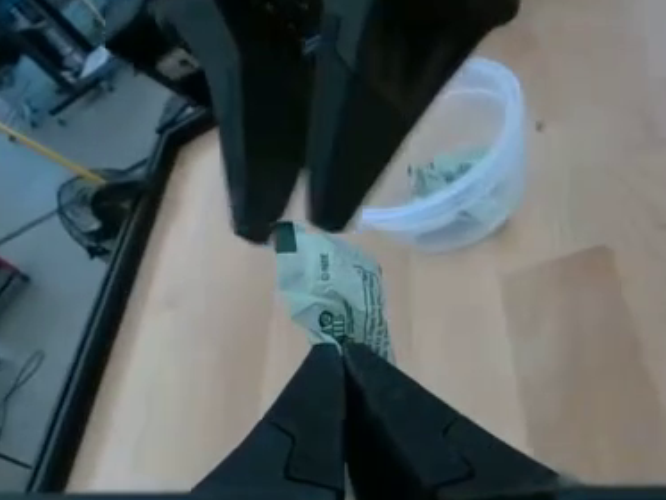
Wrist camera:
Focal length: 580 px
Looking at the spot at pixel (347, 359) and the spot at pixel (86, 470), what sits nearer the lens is the spot at pixel (347, 359).
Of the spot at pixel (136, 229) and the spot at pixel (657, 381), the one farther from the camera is the spot at pixel (136, 229).
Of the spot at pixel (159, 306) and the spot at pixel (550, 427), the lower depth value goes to the spot at pixel (550, 427).
